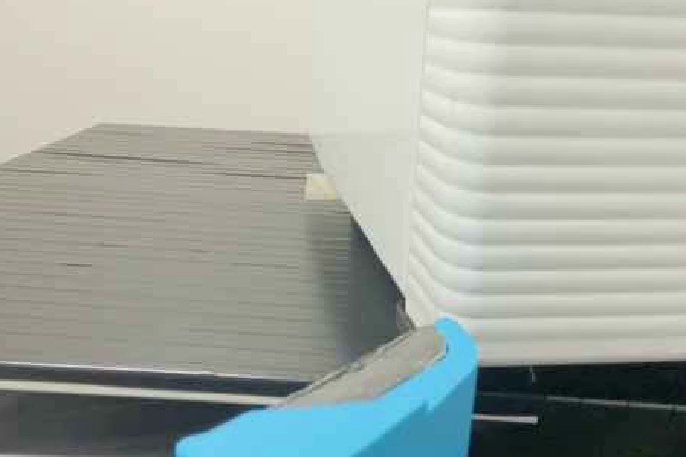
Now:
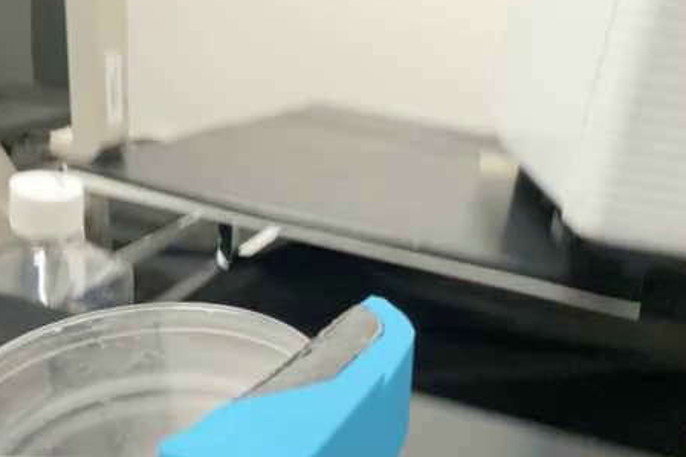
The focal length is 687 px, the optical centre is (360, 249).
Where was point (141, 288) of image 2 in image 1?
out of view
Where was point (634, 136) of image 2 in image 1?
[507, 198]
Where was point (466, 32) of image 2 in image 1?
[272, 21]
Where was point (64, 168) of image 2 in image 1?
out of view
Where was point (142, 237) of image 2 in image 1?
out of view
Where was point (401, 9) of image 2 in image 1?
[190, 2]
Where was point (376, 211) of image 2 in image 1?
[152, 312]
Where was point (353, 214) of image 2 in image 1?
[112, 329]
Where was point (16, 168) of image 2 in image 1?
out of view
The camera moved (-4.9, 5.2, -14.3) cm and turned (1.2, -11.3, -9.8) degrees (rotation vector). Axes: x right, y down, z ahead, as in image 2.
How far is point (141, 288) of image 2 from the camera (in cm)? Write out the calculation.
Match in image 1: out of view, so can't triangulate
Estimated depth ≈ 68.6 cm
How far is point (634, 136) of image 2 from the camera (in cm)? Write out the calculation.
Match in image 1: (507, 198)
Lens distortion: small
Corrected for the turn = (507, 198) rotated by (-1.2, 11.3, 9.8) degrees = (662, 249)
Parallax in y = 249 - 136 = 113 px
Pixels from centre = 249 - 249 = 0 px
Depth = (focal length · move down - pixels from centre · move ahead) / parallax = (687 · 5.2 - 0 · (-14.3)) / 113 = (3572.4 - 0) / 113 = 3572.4 / 113 = 31.6 cm
